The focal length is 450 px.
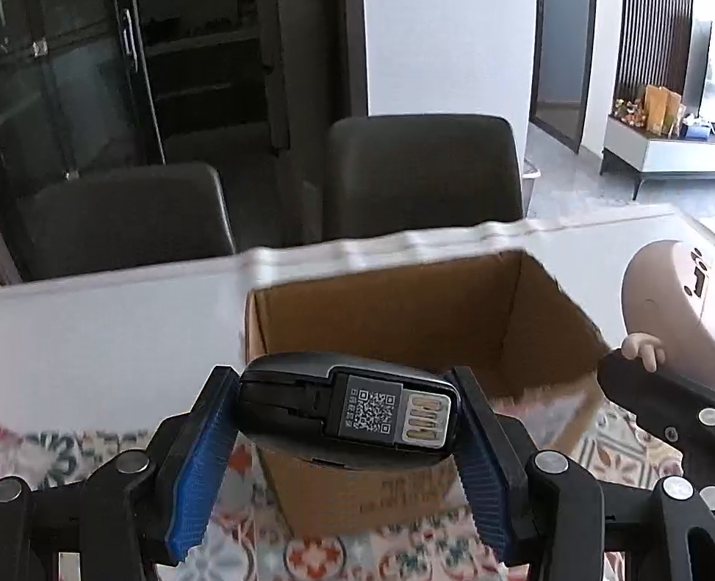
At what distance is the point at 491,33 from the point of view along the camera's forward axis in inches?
49.81

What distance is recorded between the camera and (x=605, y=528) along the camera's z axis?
0.217 feet

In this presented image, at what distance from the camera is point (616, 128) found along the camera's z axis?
2.278 m

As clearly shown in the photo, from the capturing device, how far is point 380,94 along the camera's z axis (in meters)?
1.336

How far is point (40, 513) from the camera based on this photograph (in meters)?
0.062

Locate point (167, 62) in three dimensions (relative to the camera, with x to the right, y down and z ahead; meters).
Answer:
(-1.348, -1.605, 2.709)

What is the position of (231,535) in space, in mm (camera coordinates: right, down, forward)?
(-103, 206, 328)

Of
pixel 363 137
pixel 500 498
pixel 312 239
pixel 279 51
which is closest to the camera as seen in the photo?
pixel 500 498

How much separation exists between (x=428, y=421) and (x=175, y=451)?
0.052m

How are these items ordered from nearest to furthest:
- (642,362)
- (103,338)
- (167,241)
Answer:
1. (642,362)
2. (103,338)
3. (167,241)

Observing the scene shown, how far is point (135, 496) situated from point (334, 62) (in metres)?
1.555

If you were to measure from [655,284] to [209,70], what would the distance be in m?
3.326

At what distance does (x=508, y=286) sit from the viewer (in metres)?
0.388

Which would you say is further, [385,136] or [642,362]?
[385,136]

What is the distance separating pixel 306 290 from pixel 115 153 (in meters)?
1.424

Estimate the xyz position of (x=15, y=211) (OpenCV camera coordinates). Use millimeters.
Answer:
(-1358, -292, 1403)

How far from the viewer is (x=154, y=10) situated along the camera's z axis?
2.577 meters

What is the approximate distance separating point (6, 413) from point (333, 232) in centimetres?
62.8

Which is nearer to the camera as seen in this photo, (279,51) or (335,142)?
(335,142)

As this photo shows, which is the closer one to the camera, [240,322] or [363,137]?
[240,322]

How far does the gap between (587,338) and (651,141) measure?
2.446m

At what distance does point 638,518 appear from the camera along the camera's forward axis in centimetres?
6.5

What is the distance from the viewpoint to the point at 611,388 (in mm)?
126
